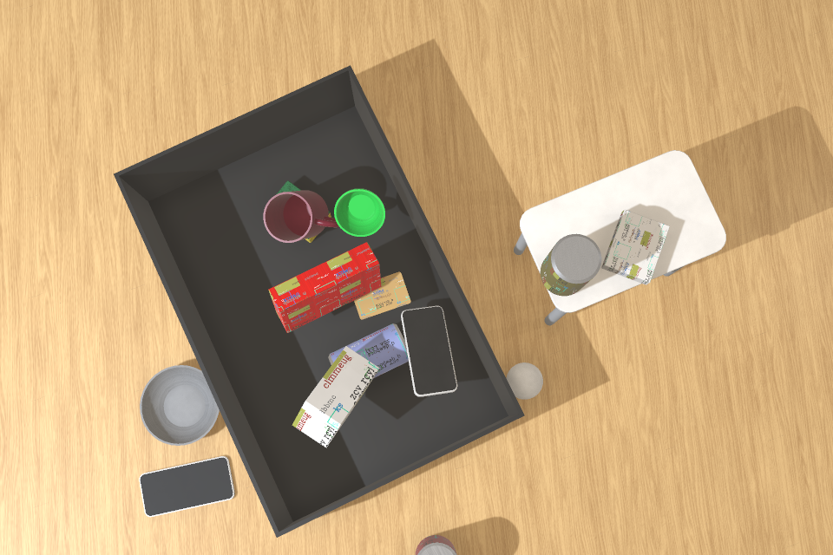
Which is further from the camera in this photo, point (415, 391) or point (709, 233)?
point (415, 391)

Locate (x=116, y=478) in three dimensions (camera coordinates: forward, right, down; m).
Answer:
(1.596, -0.486, 0.326)

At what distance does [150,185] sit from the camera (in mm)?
1599

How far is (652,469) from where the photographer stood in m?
1.60

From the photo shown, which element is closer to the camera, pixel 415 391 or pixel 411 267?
pixel 415 391

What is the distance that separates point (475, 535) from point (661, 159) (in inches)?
25.96

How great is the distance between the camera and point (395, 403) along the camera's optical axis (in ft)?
5.29

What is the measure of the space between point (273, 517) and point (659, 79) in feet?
3.20

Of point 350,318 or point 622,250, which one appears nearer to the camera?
point 622,250

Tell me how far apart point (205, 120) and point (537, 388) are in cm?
72.4

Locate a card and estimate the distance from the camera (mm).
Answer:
(383, 297), 1581 mm

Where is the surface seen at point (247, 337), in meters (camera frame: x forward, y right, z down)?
(1.629, -0.279, 0.100)

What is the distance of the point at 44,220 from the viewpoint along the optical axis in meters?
1.66

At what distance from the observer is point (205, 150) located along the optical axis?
5.141 ft

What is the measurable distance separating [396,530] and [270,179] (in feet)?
2.03

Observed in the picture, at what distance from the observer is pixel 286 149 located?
1681mm

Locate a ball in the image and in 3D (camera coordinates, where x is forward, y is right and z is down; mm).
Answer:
(525,381), at (1561, 173, 165)

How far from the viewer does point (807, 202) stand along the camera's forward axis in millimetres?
1669

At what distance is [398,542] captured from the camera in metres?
1.58
